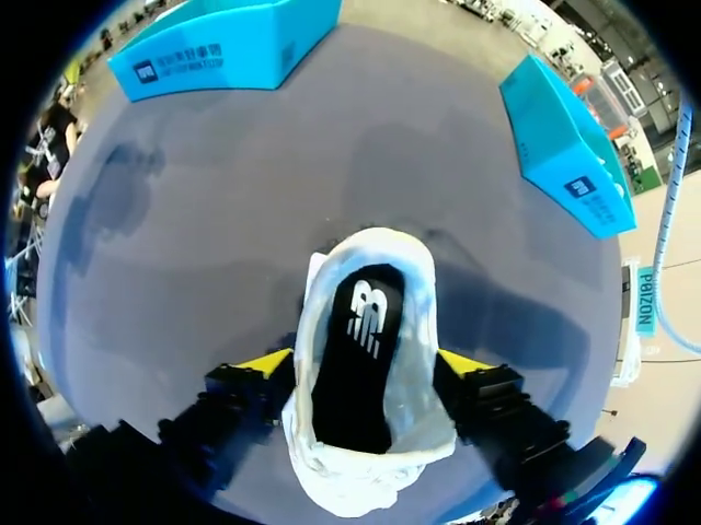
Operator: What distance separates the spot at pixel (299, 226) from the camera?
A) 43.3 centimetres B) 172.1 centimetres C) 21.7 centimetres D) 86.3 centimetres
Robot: C
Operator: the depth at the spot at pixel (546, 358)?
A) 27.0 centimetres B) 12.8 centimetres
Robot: A
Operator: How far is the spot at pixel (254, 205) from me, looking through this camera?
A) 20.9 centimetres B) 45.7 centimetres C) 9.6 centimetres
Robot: A
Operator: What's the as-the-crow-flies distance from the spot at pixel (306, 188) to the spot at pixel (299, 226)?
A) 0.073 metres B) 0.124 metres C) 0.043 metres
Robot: C
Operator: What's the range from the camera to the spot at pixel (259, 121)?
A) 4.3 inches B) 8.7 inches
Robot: B
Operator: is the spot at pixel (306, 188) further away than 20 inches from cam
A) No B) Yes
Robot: A
